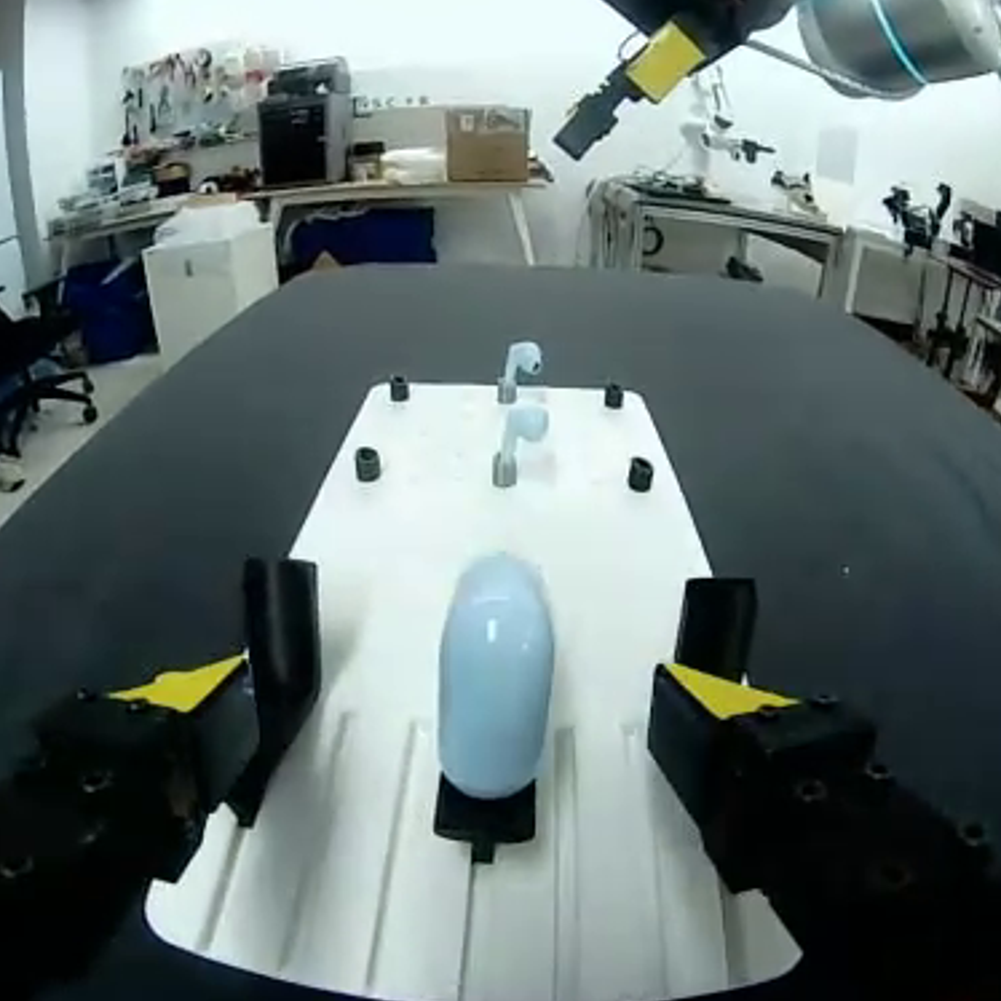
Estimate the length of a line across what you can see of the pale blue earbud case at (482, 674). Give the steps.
Actual size ≈ 2.1 cm
Endpoints: (440, 671), (550, 680)
Apparent size = √((550 − 440)² + (680 − 671)²) = 110 px
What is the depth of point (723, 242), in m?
2.738
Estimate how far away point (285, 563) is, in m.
0.147
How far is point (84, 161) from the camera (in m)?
2.681
